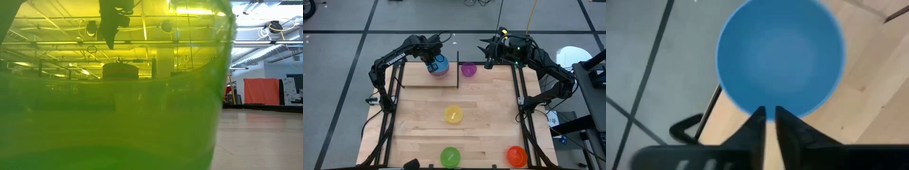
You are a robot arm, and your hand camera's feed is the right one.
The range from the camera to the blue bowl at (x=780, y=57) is 0.238 meters.
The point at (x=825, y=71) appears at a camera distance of 0.203 meters.
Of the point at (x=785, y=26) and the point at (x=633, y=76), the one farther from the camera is the point at (x=633, y=76).
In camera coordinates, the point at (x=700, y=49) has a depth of 1.350 meters.
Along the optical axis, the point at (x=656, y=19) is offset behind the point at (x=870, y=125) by 1.126 meters.
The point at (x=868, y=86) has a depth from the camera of 0.299 meters.
